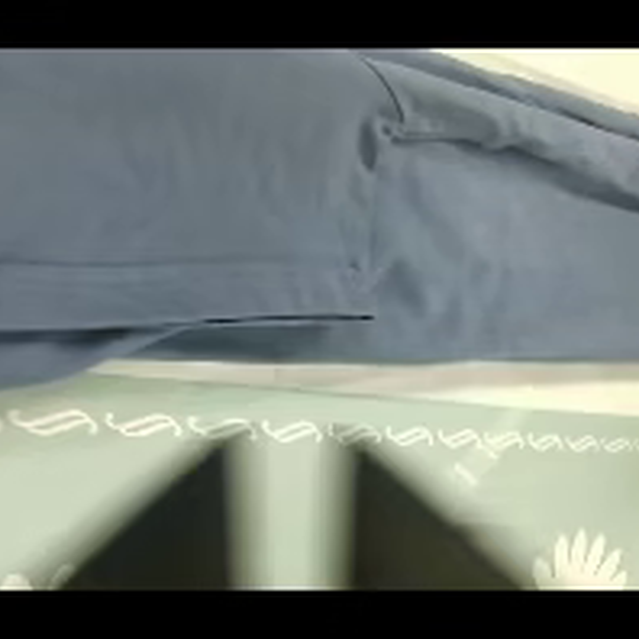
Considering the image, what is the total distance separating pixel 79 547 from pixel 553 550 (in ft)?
0.947

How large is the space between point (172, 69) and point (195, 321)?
0.313 ft

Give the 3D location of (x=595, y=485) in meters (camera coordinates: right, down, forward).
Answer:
(0.169, 0.102, 0.476)

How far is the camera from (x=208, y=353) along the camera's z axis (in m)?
0.310

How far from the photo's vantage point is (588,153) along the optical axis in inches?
17.10

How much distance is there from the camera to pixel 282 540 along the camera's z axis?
33.9 centimetres

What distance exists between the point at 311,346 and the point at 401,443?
7.5 centimetres

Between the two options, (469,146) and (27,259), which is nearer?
(27,259)

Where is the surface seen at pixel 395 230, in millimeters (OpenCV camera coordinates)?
(35, -41, 362)

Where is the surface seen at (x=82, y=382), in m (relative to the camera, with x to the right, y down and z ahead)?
(-0.087, 0.023, 0.281)

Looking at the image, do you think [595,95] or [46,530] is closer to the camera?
[46,530]

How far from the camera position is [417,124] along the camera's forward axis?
36.3 centimetres

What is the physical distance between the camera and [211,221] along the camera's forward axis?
12.09 inches

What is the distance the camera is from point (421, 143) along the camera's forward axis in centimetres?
36.9

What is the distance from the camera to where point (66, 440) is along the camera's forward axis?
279mm

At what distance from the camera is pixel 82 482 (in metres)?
0.283

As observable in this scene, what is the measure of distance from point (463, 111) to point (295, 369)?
0.495 ft

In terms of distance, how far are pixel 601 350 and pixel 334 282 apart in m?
0.207

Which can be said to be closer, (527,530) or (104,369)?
(104,369)

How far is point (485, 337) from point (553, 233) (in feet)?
0.246

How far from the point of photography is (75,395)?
28.0cm
